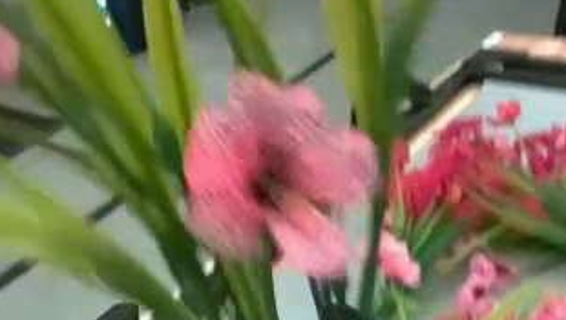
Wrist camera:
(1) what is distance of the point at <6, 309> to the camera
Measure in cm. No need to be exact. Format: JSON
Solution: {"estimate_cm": 176}
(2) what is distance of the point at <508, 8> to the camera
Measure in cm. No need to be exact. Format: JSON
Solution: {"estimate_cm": 364}
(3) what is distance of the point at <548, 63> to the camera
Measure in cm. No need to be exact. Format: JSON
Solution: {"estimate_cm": 83}
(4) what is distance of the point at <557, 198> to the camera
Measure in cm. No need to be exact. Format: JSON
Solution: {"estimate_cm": 50}
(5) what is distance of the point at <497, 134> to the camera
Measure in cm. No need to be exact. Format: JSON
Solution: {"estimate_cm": 63}
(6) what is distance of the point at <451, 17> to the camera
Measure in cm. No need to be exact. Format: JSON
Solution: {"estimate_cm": 361}
